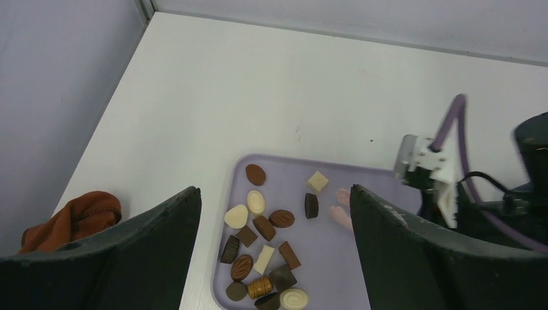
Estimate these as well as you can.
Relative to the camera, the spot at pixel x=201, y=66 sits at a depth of 52cm.
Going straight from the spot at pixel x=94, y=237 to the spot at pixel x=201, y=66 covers 49cm.
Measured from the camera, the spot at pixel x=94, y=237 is 8cm away.
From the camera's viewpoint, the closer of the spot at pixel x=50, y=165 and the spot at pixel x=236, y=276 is the spot at pixel x=236, y=276.
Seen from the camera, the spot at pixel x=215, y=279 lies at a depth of 36cm.
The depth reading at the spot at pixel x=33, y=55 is 37cm.
